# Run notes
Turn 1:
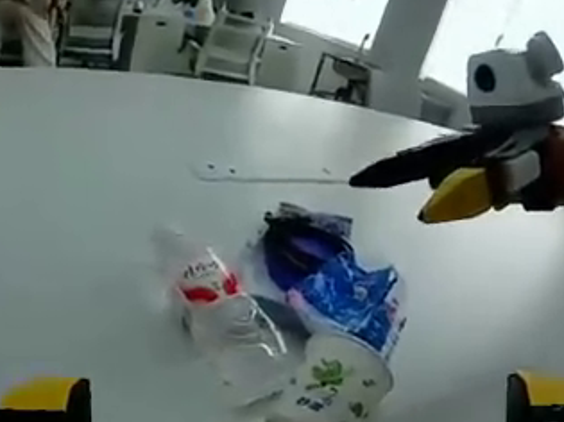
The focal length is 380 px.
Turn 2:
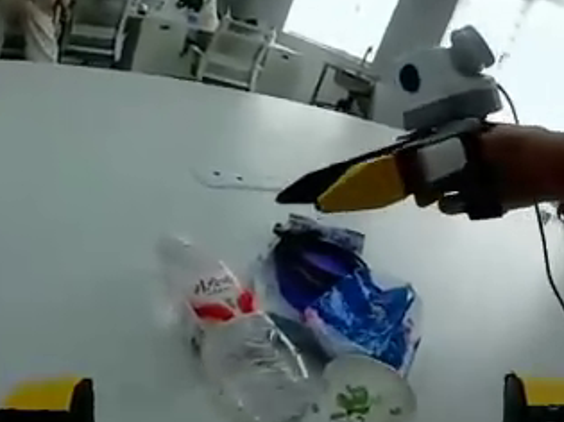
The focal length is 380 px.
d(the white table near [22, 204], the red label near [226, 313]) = 263 mm
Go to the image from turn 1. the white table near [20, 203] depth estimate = 357 mm
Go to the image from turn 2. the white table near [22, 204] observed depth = 329 mm
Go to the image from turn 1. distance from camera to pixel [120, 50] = 2808 mm
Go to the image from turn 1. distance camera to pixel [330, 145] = 848 mm
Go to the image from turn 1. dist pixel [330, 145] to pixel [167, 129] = 374 mm
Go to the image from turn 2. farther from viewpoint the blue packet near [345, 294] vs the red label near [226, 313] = The blue packet
